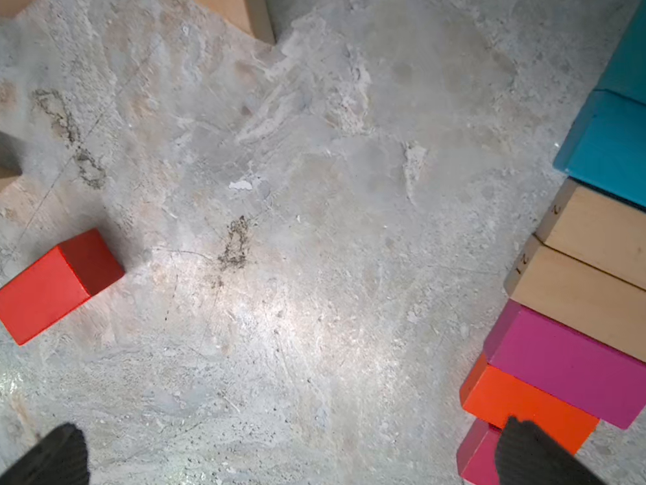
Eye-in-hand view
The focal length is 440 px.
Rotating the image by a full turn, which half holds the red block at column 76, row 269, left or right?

Left.

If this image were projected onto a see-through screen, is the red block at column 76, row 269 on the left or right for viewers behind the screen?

Right.

